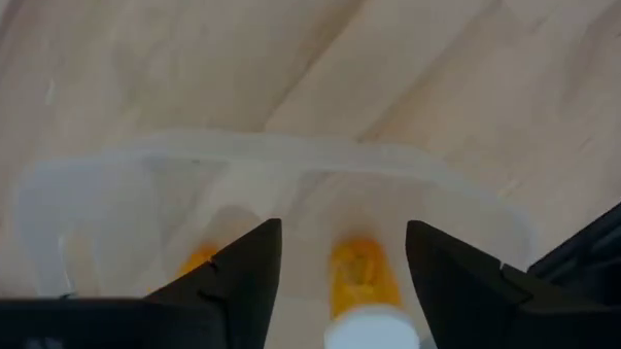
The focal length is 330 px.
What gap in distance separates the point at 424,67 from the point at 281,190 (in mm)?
112

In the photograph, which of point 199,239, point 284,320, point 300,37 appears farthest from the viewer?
point 284,320

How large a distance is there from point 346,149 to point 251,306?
140 mm

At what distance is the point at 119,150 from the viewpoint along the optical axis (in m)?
0.206

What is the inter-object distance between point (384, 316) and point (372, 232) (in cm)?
7.2

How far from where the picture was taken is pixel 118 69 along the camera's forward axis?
0.616ft

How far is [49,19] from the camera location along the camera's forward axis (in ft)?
0.586

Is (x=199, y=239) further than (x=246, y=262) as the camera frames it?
Yes

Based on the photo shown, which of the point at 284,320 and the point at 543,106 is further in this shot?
the point at 284,320

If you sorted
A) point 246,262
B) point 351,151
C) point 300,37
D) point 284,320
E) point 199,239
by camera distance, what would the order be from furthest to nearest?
point 284,320 > point 199,239 > point 351,151 > point 300,37 > point 246,262

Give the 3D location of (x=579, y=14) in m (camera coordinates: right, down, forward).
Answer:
(0.142, -0.084, 0.173)

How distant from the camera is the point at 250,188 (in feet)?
0.702

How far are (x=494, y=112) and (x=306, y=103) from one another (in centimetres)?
11.1

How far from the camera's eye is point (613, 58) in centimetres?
18.1

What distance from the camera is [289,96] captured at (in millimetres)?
192

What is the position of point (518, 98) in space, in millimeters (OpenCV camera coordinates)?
(121, -44, 190)

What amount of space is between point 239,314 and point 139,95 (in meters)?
0.168

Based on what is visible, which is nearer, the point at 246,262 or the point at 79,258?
the point at 246,262

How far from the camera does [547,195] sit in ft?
0.699

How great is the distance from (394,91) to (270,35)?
0.075 m

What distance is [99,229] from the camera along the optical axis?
22.7cm

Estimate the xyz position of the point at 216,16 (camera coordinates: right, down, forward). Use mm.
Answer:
(-49, -83, 177)

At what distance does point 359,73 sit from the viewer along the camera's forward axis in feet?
0.613
